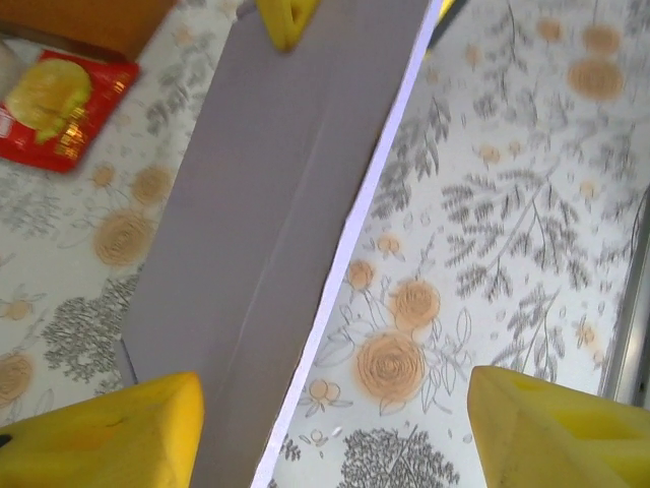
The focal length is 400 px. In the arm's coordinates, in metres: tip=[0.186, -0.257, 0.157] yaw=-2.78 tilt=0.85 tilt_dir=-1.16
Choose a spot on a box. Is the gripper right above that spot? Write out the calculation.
Box: at (229, 299)
Going straight down, the gripper lands at: (350, 400)
Gap right in the image: about -0.036 m
Gap up in the image: about 0.029 m
Image right, in the arm's axes = (cos(yaw), sin(yaw)) = (cos(-2.78), sin(-2.78)) = (-0.935, -0.354)
Image up, in the arm's axes = (-sin(yaw), cos(yaw)) = (0.354, -0.935)
Move = gap right * image right + gap up * image up = -0.036 * (-0.935, -0.354) + 0.029 * (0.354, -0.935) = (0.044, -0.014) m
Target = tip + move = (0.186, -0.257) + (0.044, -0.014) = (0.230, -0.271) m
Length of the move = sqrt(0.044^2 + (-0.014)^2) = 0.046 m
Lined up (within 0.02 m)? 0.046 >= 0.02, so no
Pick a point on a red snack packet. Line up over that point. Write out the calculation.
Red snack packet: at (59, 106)
Going straight down, the gripper lands at: (350, 400)
Gap right in the image: about -0.208 m
Gap up in the image: about 0.204 m
Image right, in the arm's axes = (cos(yaw), sin(yaw)) = (cos(-2.78), sin(-2.78)) = (-0.935, -0.354)
Image up, in the arm's axes = (-sin(yaw), cos(yaw)) = (0.354, -0.935)
Move = gap right * image right + gap up * image up = -0.208 * (-0.935, -0.354) + 0.204 * (0.354, -0.935) = (0.267, -0.117) m
Target = tip + move = (0.186, -0.257) + (0.267, -0.117) = (0.453, -0.374) m
Length of the move = sqrt(0.267^2 + (-0.117)^2) = 0.292 m
Lined up already (within 0.02 m)? 0.292 >= 0.02, so no
